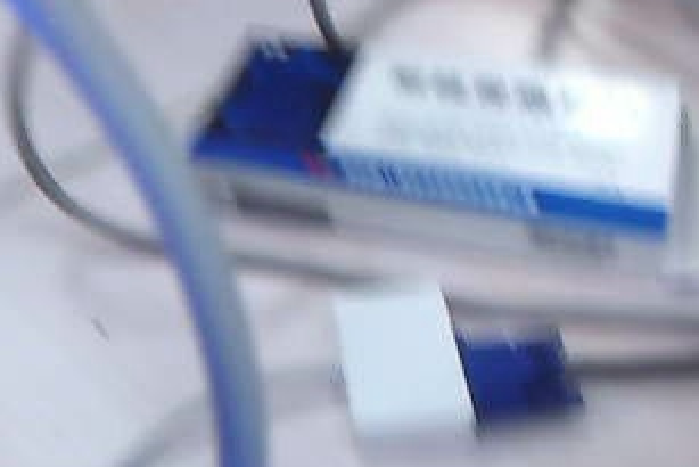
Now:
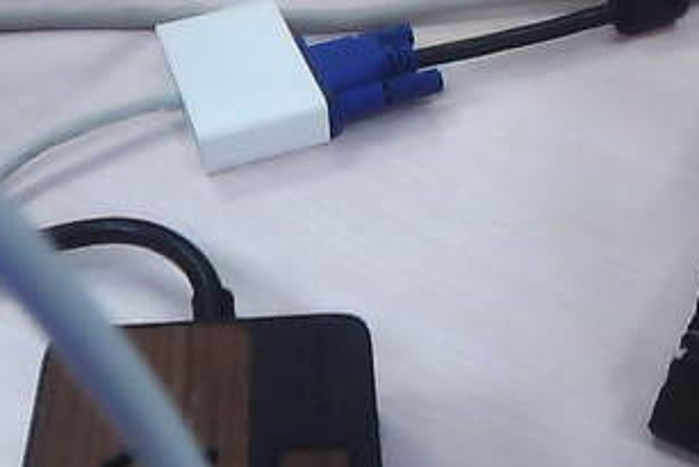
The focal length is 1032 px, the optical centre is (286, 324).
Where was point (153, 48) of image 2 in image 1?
[328, 310]
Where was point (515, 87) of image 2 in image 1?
[652, 412]
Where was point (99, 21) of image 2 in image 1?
[282, 265]
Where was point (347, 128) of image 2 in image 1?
[487, 426]
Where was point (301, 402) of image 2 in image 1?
out of view
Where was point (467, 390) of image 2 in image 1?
out of view
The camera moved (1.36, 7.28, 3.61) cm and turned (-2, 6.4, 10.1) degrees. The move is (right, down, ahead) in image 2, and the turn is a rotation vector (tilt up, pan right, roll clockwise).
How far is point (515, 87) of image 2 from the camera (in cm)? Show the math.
Same point in image 1: (652, 412)
Lens distortion: small
Corrected for the turn = (652, 412) rotated by (2, -6.4, -10.1) degrees = (533, 320)
Parallax in y = 320 - 87 = 233 px
Pixels from centre = 320 - 324 = -4 px
Depth = (focal length · move down - pixels from centre · move ahead) / parallax = (1032 · 7.28 - (-4) · 3.61) / 233 = (7512.96 - (-14.44)) / 233 = 7527.4 / 233 = 32.3 cm
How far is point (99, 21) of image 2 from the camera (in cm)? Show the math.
Same point in image 1: (282, 265)
Lens distortion: small
Corrected for the turn = (282, 265) rotated by (2, -6.4, -10.1) degrees = (153, 240)
Parallax in y = 240 - 21 = 219 px
Pixels from centre = 240 - 324 = -84 px
Depth = (focal length · move down - pixels from centre · move ahead) / parallax = (1032 · 7.28 - (-84) · 3.61) / 219 = (7512.96 - (-303.24)) / 219 = 7816.2 / 219 = 35.7 cm
